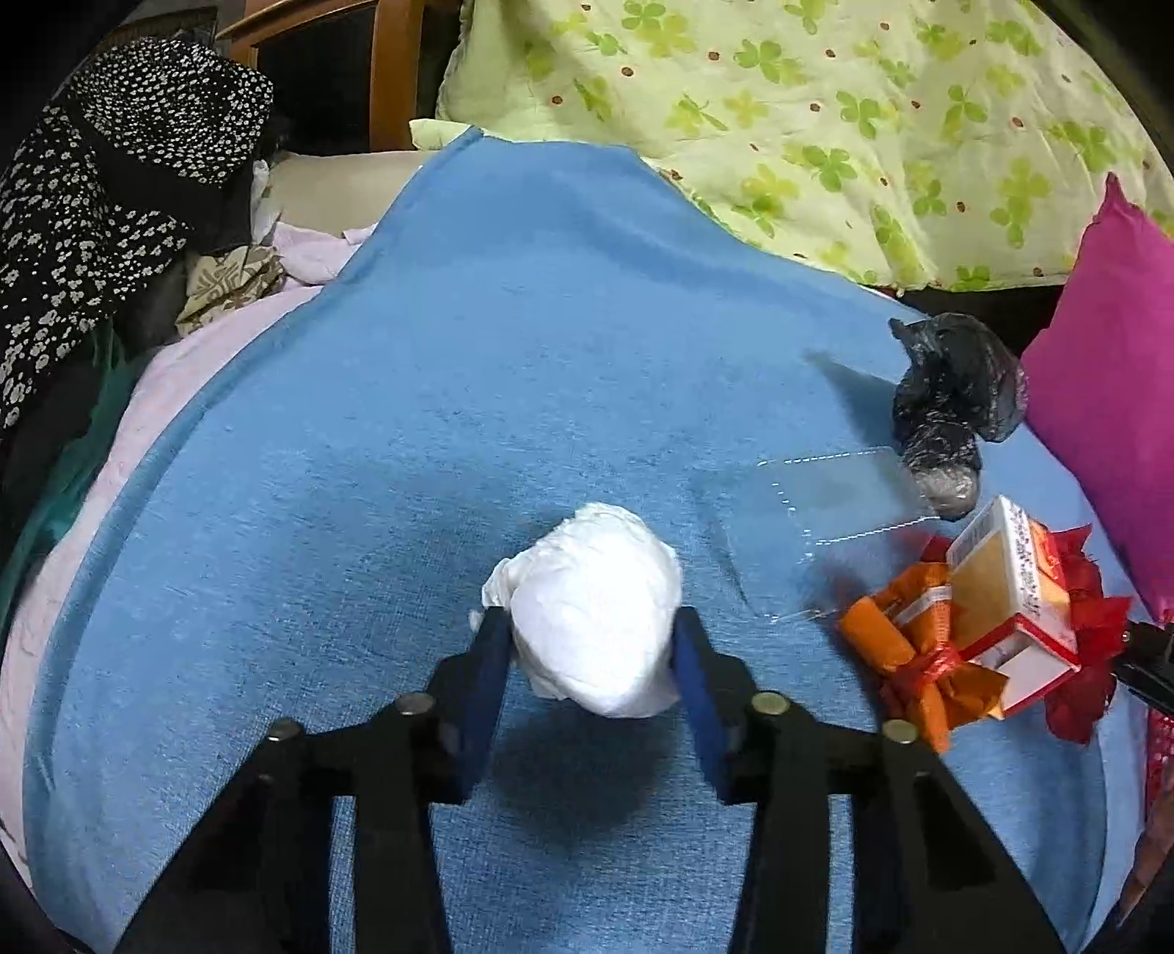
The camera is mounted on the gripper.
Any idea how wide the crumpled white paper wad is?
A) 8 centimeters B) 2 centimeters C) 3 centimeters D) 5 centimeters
D
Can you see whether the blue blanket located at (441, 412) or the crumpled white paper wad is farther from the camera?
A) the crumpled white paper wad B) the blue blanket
B
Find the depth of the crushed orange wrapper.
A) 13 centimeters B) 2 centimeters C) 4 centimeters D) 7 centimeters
A
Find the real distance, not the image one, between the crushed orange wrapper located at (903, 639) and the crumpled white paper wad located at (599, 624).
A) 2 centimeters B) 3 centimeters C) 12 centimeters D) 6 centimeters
C
